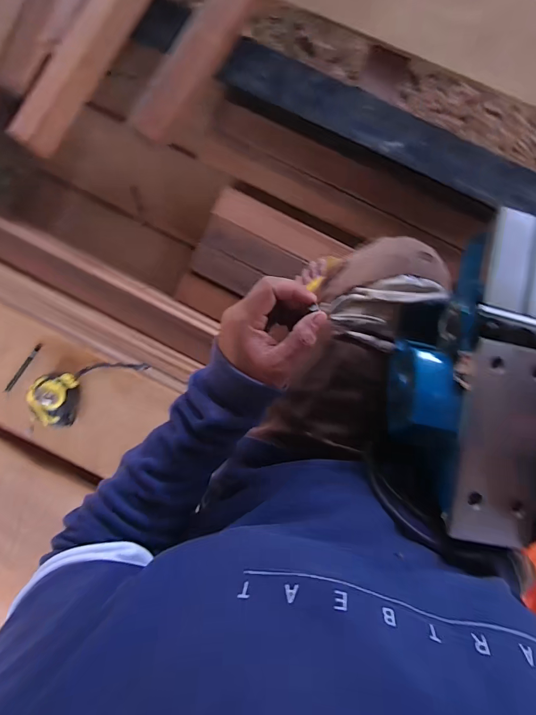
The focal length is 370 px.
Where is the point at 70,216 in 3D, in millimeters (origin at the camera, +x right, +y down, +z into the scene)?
(-496, -354, 935)

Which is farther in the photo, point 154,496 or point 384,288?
point 384,288

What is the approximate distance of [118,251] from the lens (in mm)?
1012

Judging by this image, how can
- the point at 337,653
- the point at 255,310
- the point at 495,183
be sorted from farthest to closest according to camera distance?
the point at 495,183, the point at 255,310, the point at 337,653

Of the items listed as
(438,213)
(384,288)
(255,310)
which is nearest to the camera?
(255,310)

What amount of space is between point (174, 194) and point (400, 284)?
829 millimetres

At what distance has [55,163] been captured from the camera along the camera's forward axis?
2.876 feet

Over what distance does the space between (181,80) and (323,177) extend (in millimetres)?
372

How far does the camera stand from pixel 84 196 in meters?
0.938

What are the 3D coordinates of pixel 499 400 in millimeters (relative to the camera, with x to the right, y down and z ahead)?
(198, 37, 318)

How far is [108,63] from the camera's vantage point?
77.1 centimetres

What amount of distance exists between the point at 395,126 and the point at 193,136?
1.436 feet

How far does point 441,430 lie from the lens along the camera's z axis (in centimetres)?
31.8

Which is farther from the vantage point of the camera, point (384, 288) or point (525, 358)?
point (384, 288)

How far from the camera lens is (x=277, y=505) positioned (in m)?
0.345

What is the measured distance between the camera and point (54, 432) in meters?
0.625

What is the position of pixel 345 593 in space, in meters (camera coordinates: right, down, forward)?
(0.047, 0.141, 0.222)

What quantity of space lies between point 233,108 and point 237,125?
3.5 centimetres

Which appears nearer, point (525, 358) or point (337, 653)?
point (337, 653)

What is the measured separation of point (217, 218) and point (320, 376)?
606 millimetres

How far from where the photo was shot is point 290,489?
365mm

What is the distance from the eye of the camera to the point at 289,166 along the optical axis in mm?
893

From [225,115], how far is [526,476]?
89.6 cm
